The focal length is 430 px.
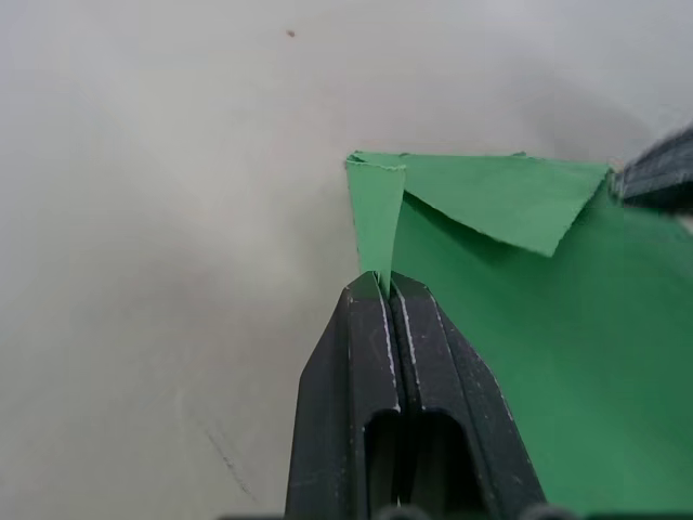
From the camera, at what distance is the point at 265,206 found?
151 mm

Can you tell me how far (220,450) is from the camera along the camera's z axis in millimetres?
111

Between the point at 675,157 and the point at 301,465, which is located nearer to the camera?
the point at 301,465

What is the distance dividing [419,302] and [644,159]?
0.114m

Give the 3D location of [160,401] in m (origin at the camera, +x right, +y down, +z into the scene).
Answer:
(-0.050, 0.038, 0.114)

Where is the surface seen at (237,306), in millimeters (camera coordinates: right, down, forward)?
(-33, 14, 130)

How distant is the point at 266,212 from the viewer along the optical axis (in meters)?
0.150

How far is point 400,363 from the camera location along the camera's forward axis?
6.6 centimetres

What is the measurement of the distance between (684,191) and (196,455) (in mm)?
160

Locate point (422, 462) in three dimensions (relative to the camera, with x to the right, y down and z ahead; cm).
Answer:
(1.1, 2.9, 6.1)

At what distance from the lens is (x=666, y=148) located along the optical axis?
13.5cm

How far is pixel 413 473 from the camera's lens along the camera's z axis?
6.2cm

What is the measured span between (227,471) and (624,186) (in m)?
0.148

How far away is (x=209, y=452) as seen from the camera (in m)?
0.110

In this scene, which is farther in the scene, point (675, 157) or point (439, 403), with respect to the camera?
point (675, 157)

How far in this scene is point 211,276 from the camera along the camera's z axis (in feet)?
0.439

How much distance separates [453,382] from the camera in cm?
6.1

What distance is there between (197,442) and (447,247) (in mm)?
88

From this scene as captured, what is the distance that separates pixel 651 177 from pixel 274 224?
0.124 meters
